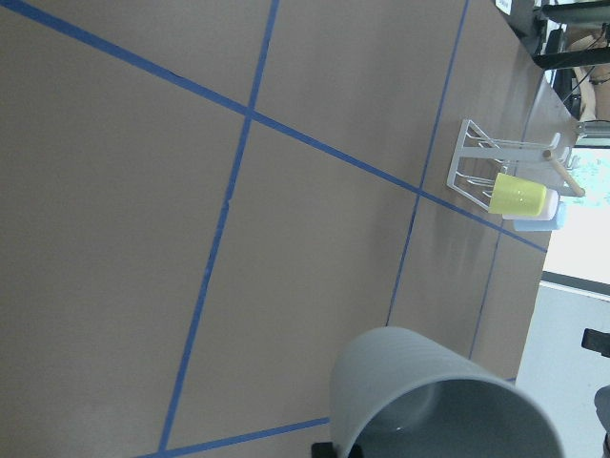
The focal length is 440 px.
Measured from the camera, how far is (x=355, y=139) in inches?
25.10

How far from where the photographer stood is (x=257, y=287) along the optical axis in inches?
21.76

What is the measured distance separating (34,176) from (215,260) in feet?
0.653

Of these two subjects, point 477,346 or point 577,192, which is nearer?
point 577,192

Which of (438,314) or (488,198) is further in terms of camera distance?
(488,198)

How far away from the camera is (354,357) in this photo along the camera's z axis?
20.1 cm

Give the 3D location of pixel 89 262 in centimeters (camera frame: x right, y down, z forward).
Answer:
(-19.7, 2.9, 40.4)

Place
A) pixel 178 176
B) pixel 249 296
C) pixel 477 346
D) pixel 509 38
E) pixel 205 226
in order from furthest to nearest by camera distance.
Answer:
pixel 477 346
pixel 509 38
pixel 249 296
pixel 205 226
pixel 178 176

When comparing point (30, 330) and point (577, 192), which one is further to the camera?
point (577, 192)

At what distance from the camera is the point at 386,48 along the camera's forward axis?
2.146 feet

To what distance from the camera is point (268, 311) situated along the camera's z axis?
57.1 cm

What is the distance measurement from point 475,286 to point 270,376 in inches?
24.21

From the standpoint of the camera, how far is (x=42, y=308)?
382 mm

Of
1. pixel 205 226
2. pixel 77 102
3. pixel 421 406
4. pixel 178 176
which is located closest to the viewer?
pixel 421 406

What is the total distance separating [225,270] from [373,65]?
36.4 cm

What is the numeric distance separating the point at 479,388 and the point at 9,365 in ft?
1.218

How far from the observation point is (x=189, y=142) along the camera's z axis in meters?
0.455

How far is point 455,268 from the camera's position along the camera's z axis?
928 mm

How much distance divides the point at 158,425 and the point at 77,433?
3.40 inches

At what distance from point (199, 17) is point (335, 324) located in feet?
1.481

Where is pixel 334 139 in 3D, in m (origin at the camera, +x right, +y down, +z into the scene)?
(0.039, -0.126, 0.607)

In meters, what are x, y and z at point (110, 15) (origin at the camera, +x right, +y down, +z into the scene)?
(-0.170, -0.187, 0.383)

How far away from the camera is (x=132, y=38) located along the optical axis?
1.309ft
